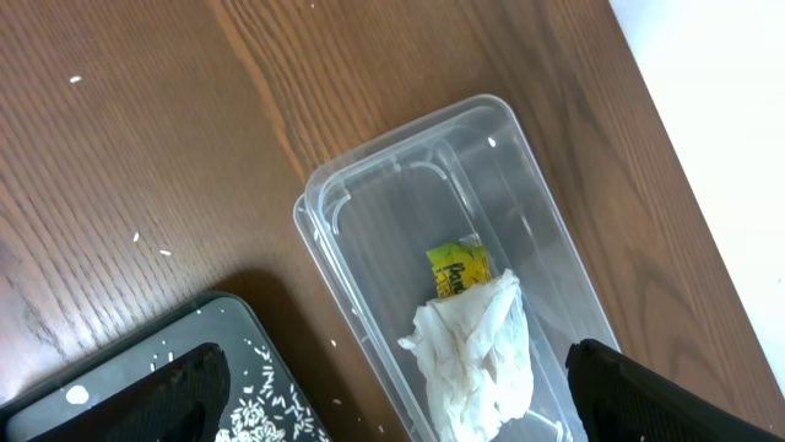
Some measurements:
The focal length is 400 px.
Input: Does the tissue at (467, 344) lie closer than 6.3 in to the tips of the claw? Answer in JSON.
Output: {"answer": false}
